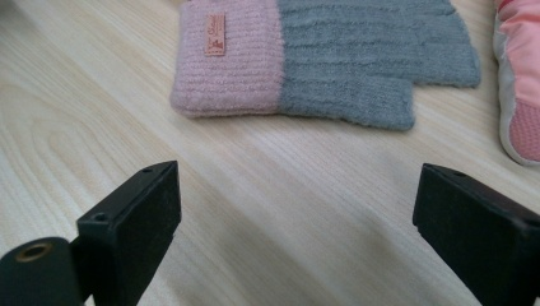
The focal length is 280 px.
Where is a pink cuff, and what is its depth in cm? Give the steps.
Location: (229, 74)
Endpoints: (177, 58), (283, 58)
Span in pixels = 283 - 177 = 106 px
Actual span: about 5.4 cm
Depth = focal length * actual span / span in pixels = 280 * 5.4 / 106 = 14.3 cm
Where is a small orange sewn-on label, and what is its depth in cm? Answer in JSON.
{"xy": [215, 35], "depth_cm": 14.3}
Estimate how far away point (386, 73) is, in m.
0.140
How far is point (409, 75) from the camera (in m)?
0.141
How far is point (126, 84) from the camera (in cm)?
15.5
